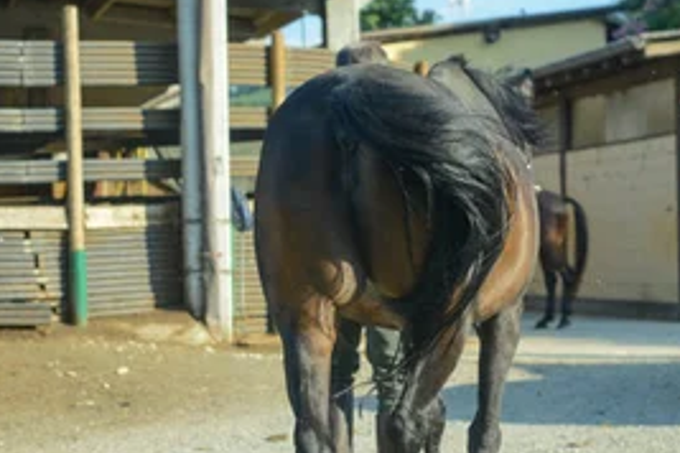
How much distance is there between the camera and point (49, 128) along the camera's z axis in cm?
1472

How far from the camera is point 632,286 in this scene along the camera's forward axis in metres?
23.7

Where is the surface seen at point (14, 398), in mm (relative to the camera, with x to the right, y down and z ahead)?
(-2356, 1244, 11749)

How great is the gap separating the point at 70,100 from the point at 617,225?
37.8ft

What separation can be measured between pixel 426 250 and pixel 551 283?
15783 mm

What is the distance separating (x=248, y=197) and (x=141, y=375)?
3.62m

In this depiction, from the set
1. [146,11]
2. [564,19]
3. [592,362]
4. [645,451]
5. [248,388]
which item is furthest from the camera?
[564,19]

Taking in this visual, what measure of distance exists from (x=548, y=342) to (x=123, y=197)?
5.20 m

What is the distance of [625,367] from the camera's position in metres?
14.1

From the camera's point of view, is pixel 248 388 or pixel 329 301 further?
pixel 248 388

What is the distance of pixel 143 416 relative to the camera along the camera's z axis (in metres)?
11.4

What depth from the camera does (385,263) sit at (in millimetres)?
5587

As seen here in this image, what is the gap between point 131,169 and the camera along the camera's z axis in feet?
49.4

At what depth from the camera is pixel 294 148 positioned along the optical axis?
5552mm

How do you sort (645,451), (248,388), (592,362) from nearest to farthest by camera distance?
1. (645,451)
2. (248,388)
3. (592,362)

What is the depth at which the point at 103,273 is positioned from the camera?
1472 cm

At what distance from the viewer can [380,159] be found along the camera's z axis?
546cm

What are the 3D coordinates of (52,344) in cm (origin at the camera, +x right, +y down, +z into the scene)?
(-241, 99, 1365)

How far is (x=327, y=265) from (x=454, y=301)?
0.49 meters

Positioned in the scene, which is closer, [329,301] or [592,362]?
[329,301]

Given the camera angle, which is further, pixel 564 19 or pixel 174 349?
pixel 564 19

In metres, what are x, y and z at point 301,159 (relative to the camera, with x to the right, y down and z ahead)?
(-0.13, -0.23, 5.53)

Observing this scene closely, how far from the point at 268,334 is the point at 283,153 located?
9708 mm
